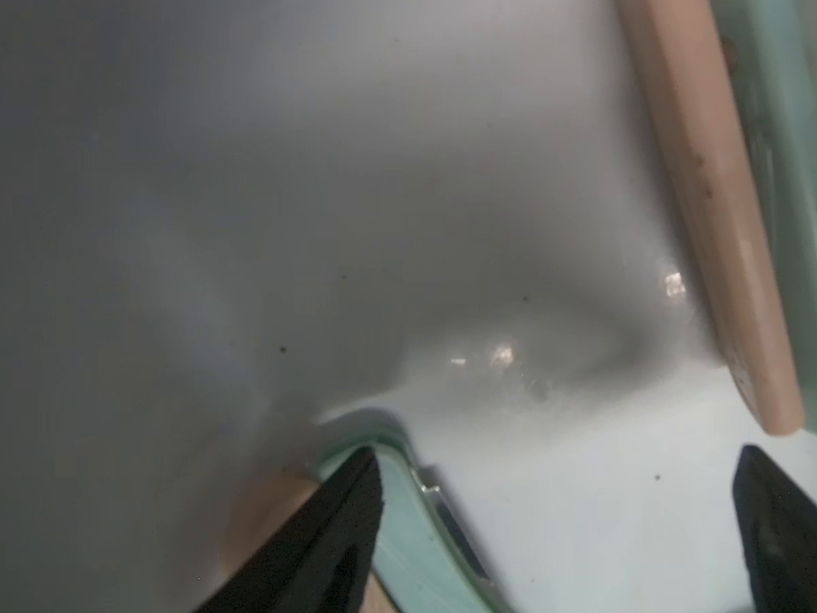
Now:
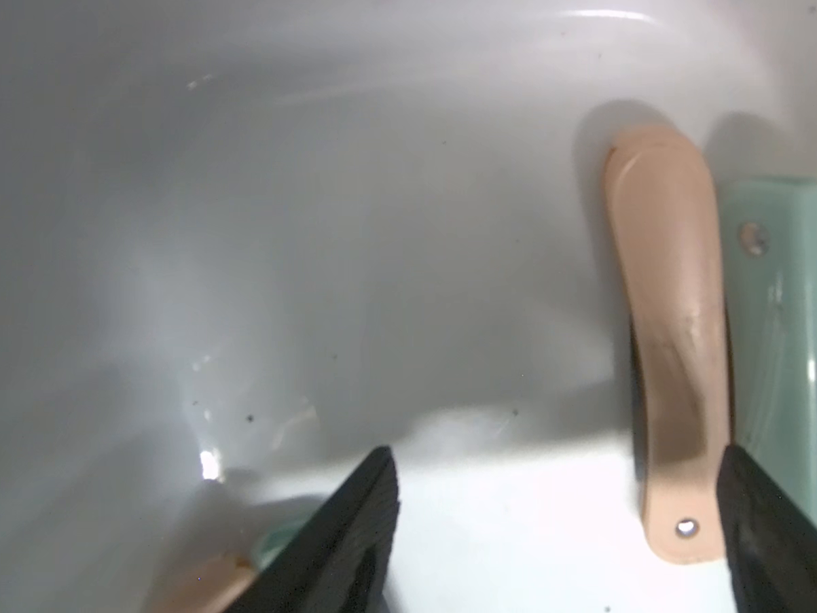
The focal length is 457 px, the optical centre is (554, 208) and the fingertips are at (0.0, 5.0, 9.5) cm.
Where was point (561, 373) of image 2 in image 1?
[571, 241]
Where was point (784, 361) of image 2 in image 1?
[778, 181]
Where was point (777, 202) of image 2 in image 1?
[735, 9]
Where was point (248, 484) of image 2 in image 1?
[295, 410]
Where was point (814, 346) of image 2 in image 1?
[804, 156]
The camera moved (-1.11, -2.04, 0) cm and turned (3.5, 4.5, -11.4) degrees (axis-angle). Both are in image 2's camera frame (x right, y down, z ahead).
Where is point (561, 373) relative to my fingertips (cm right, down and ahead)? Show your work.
In image 1: (571, 241)
Lens distortion: small, but non-square pixels can throw off triangulation
Depth by eye ≈ 10.6 cm
Right of the camera ≈ 0.2 cm
Down from the camera ≈ 3.6 cm
Offset = (right, down, depth) - fingertips = (0.2, 3.6, 10.6) - (0.0, 5.0, 9.5) = (0.2, -1.4, 1.1) cm
Is that point where the fingertips would close? no
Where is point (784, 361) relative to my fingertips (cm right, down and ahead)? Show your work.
In image 1: (778, 181)
Lens distortion: small, but non-square pixels can throw off triangulation
Depth by eye ≈ 9.5 cm
Right of the camera ≈ 4.8 cm
Down from the camera ≈ 3.0 cm
Offset = (right, down, depth) - fingertips = (4.8, 3.0, 9.5) - (0.0, 5.0, 9.5) = (4.8, -2.0, 0.0) cm
Is that point where the fingertips would close? no
